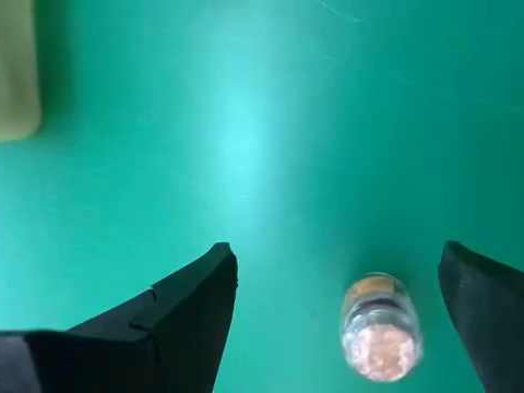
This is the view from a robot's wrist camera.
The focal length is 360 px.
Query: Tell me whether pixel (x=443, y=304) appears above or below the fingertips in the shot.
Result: below
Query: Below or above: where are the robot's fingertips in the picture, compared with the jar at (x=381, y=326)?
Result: above
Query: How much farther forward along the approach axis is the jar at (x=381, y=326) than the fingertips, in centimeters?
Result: 4.4 cm
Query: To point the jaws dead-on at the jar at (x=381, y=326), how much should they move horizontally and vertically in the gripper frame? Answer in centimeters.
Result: 2.7 cm right, 6.1 cm down
